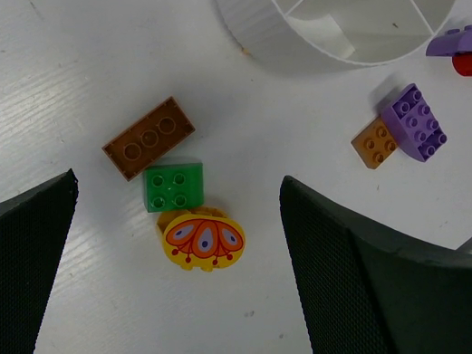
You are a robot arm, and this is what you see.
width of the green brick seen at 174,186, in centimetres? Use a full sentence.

The real-world width of the green brick seen at 174,186 is close to 4.4 centimetres.

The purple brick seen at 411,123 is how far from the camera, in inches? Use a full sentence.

The purple brick seen at 411,123 has a depth from the camera of 11.8 inches.

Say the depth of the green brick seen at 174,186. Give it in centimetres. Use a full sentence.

In camera coordinates, the green brick seen at 174,186 has a depth of 26.1 centimetres.

